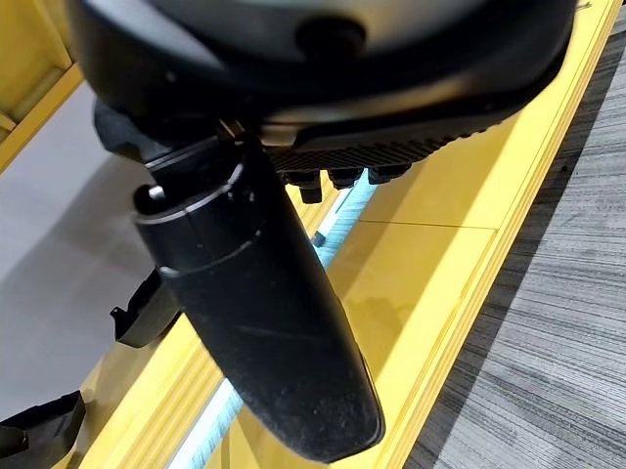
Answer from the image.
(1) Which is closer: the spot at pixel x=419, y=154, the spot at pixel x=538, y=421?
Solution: spot at pixel x=419, y=154
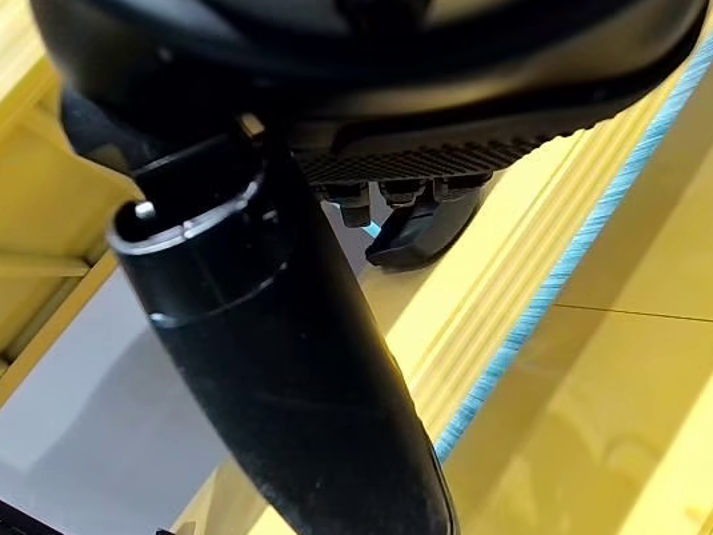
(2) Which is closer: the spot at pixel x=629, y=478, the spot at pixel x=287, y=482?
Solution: spot at pixel x=287, y=482
